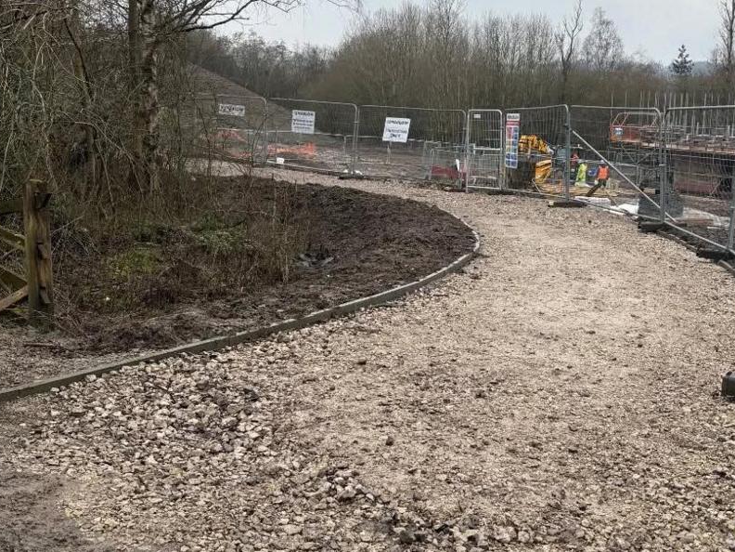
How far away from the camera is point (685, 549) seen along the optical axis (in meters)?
3.86

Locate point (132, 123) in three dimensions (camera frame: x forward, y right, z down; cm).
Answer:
(1157, -315, -205)

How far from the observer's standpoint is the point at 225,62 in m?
23.6

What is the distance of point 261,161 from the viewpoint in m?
22.2

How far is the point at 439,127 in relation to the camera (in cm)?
2736

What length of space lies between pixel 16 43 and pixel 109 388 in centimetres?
424

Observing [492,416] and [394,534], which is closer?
[394,534]

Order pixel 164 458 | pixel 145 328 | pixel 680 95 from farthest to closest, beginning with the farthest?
pixel 680 95
pixel 145 328
pixel 164 458

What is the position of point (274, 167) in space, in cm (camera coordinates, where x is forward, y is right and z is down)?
(2465, -268, -312)

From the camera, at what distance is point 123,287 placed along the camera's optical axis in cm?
904

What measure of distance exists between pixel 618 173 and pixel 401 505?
13.3 metres

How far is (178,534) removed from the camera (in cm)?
400

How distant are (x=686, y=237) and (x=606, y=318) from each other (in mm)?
5805

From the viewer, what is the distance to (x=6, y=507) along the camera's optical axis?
13.7ft

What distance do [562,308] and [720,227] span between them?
5.58 meters

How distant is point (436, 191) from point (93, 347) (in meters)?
14.5

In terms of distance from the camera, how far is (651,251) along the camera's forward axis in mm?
12231

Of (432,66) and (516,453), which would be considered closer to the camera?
(516,453)

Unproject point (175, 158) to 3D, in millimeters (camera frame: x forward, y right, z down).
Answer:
(12622, -2804, -1722)

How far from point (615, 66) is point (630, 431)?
45.2 metres

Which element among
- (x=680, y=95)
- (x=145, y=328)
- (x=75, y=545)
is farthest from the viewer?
(x=680, y=95)

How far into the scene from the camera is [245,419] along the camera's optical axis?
17.8 feet
